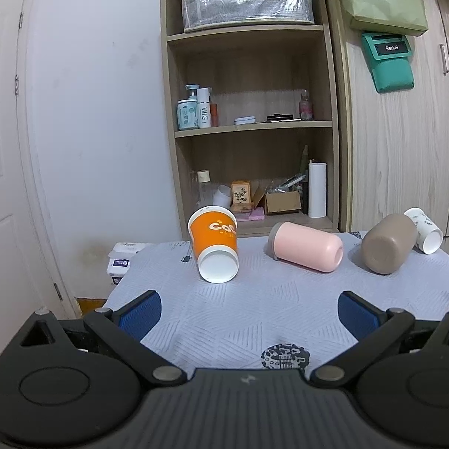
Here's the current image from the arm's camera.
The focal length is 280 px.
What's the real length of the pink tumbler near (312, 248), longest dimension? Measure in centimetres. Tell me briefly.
12 centimeters end to end.

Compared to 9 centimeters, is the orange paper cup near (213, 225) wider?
No

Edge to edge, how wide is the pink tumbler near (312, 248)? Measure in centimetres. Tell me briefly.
6 centimeters wide.

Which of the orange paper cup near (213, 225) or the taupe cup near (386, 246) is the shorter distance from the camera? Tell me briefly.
That would be the taupe cup.

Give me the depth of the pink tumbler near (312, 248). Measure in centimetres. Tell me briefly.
Looks like 40 centimeters.

